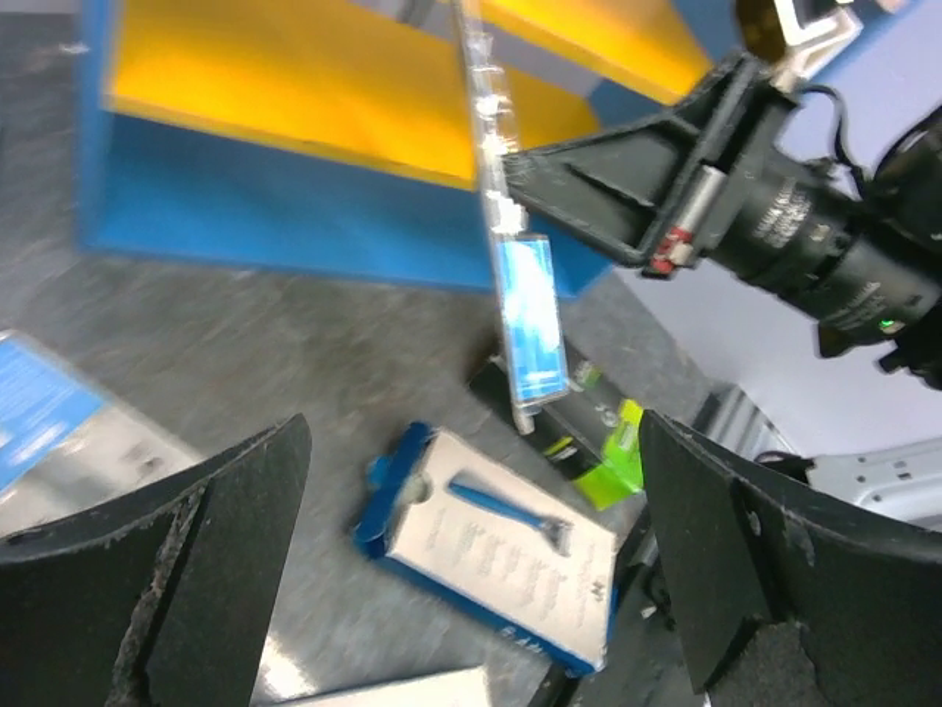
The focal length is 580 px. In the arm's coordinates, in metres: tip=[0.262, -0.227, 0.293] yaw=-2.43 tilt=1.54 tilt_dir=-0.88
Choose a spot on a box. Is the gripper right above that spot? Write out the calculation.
Box: at (452, 522)
Going straight down, the gripper lands at: (237, 639)
Gap right in the picture ~ 0.127 m
Gap up in the picture ~ 0.088 m
Picture right, in the arm's axes = (cos(yaw), sin(yaw)) = (cos(-2.43), sin(-2.43)) = (-0.757, -0.653)
Picture up, in the arm's axes = (-sin(yaw), cos(yaw)) = (0.653, -0.757)
Move = gap right * picture right + gap up * picture up = 0.127 * (-0.757, -0.653) + 0.088 * (0.653, -0.757) = (-0.039, -0.150) m
New position = tip + move = (0.262, -0.227) + (-0.039, -0.150) = (0.223, -0.377) m
Length of the move = sqrt((-0.039)**2 + (-0.150)**2) = 0.155 m
Lined up (within 0.02 m)? 0.155 >= 0.02, so no
